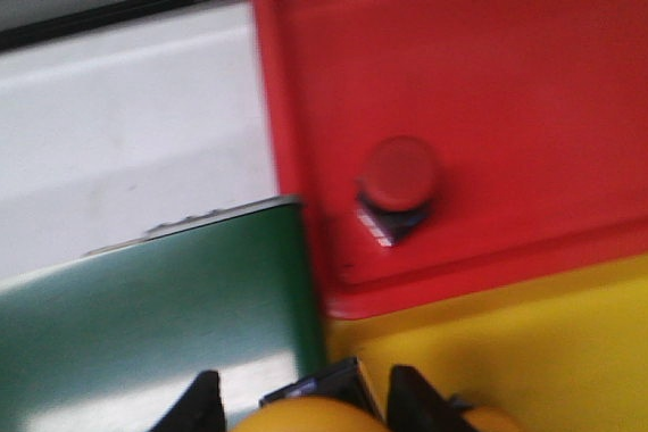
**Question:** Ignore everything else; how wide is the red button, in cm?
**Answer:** Best guess: 3.6 centimetres.

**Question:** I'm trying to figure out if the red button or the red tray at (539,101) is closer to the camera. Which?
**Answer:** The red button is in front.

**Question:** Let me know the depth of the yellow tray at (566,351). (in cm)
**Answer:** The camera is 32.2 centimetres from the yellow tray at (566,351).

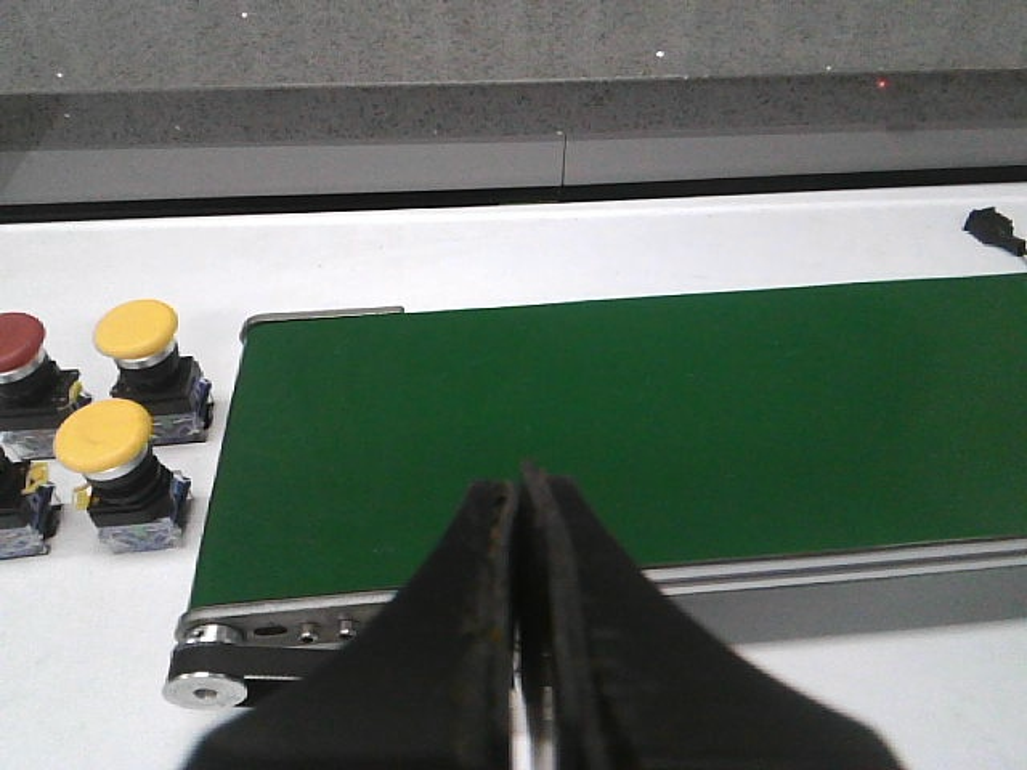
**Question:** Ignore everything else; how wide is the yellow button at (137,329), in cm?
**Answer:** Best guess: 3.7 centimetres.

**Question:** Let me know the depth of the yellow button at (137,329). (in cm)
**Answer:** The camera is 37.5 centimetres from the yellow button at (137,329).

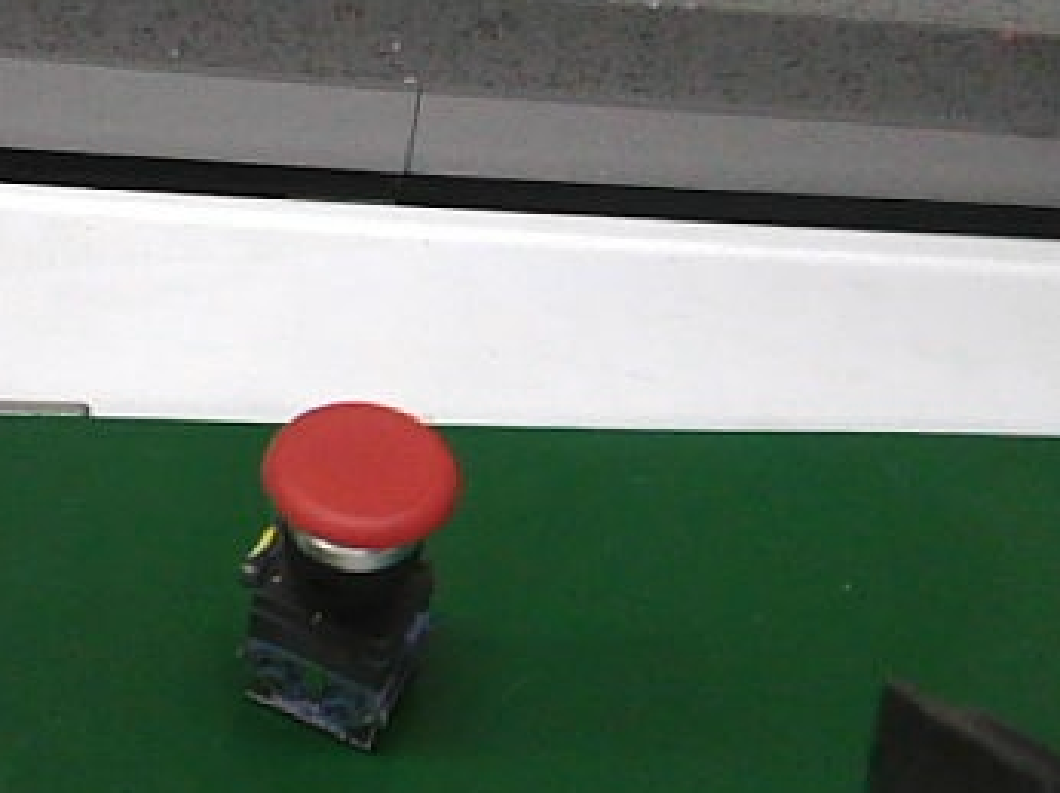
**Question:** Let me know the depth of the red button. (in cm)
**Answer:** The camera is 29.1 centimetres from the red button.

